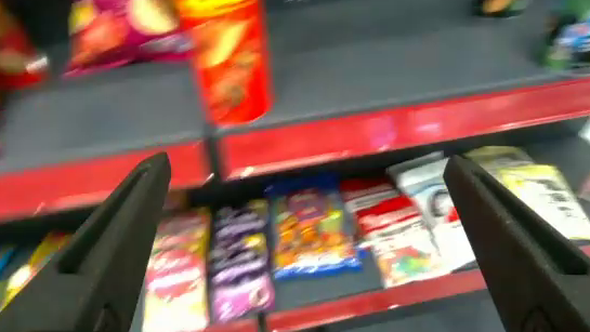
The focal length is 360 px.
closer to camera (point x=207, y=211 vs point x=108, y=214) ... point x=108, y=214
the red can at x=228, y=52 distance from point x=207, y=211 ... 53.3 cm
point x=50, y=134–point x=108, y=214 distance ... 33.8 cm
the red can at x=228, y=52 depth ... 29.6 cm
